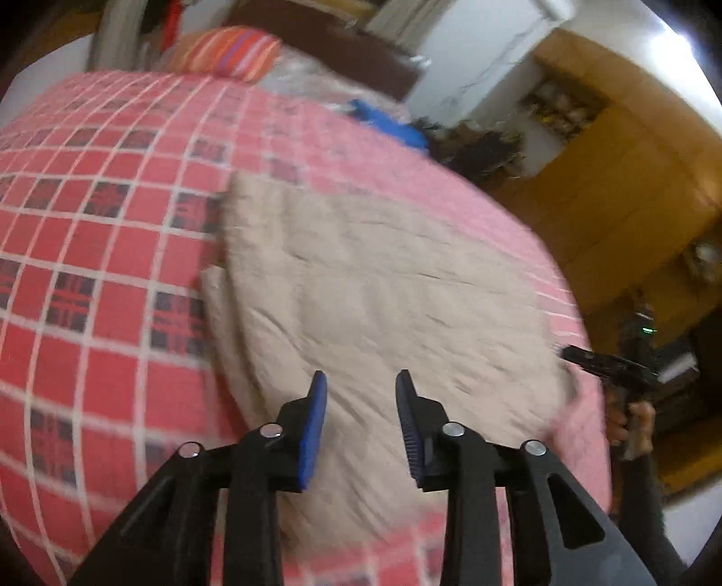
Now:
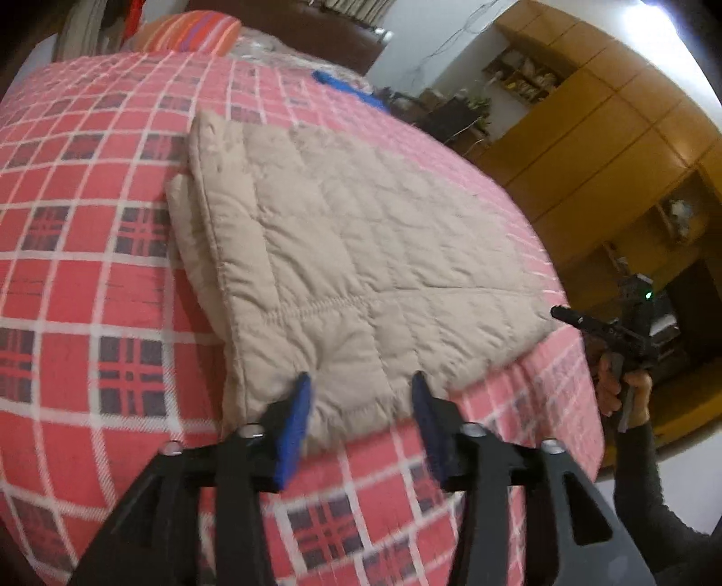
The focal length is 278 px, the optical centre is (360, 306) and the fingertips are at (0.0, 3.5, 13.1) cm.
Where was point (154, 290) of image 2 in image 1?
[195, 397]
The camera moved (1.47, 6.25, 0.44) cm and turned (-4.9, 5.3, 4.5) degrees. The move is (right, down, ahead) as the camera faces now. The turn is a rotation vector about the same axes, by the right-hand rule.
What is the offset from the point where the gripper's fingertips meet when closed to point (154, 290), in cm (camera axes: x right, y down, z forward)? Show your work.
In image 1: (195, 397)
Lens distortion: too large to triangulate
Depth by eye ~ 13.6 cm
Right of the camera ~ -12.7 cm
Down from the camera ~ -0.9 cm
From the fingertips = (right, down, depth) - fingertips = (-12.7, -0.9, 13.6) - (0.0, 3.5, 13.1) = (-12.7, -4.4, 0.5) cm
If I closed now, would that point be between the fingertips? no
